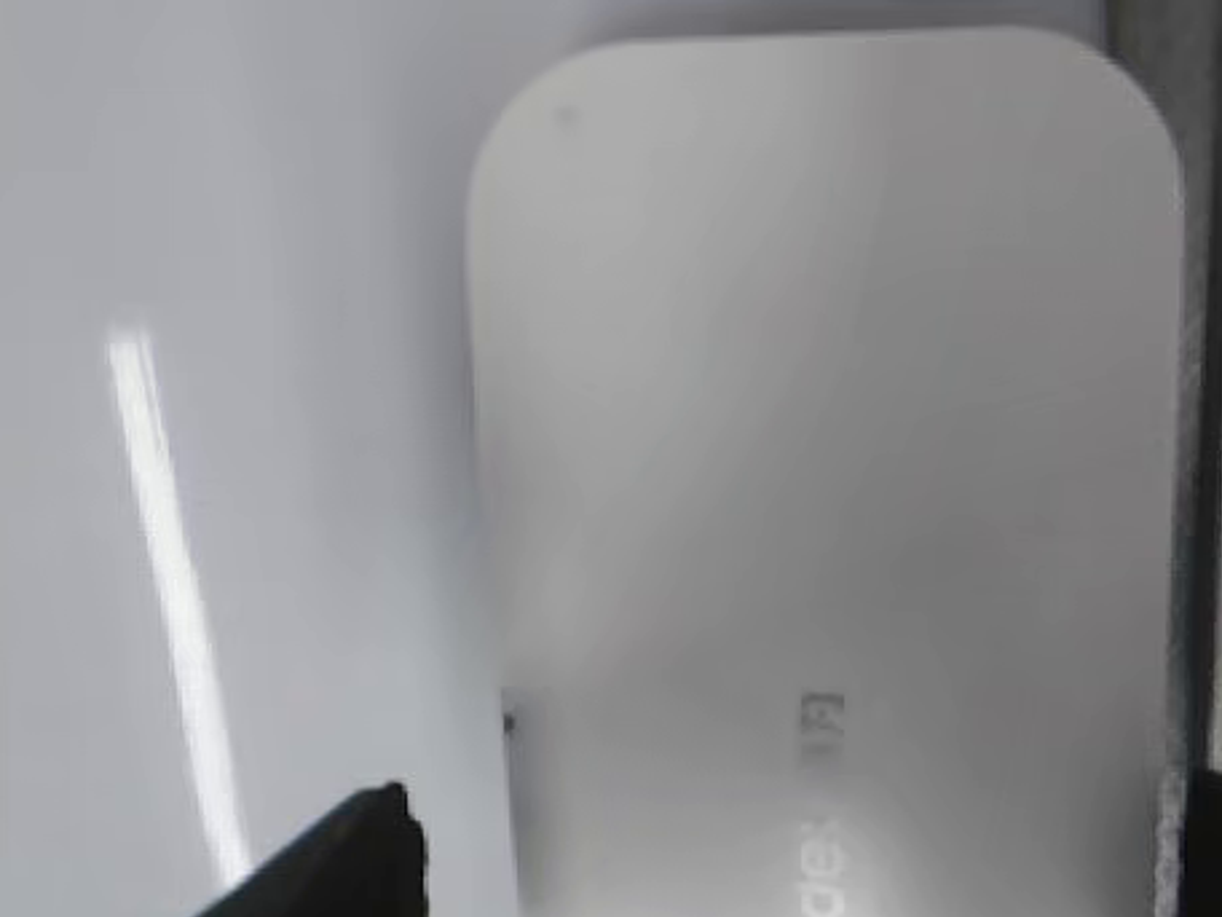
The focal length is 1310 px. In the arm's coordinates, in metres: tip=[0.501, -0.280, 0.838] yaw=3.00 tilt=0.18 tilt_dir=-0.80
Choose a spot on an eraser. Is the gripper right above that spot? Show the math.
Eraser: pixel (829, 618)
Spot straight below the gripper: (798, 854)
Error right in the image ≈ 0.003 m
Error up in the image ≈ 0.024 m
Image right, in the arm's axes = (cos(yaw), sin(yaw)) = (cos(3.00), sin(3.00)) = (-0.990, 0.141)
Image up, in the arm's axes = (-sin(yaw), cos(yaw)) = (-0.141, -0.990)
Move = error right × image right + error up × image up = 0.003 × (-0.990, 0.141) + 0.024 × (-0.141, -0.990) = (-0.006, -0.023) m
Goal = tip + move = (0.501, -0.280) + (-0.006, -0.023) = (0.495, -0.303) m
Length of the move = √((-0.006)² + (-0.023)²) = 0.024 m
Lined up (within 0.02 m)? 0.024 ≥ 0.02, so no
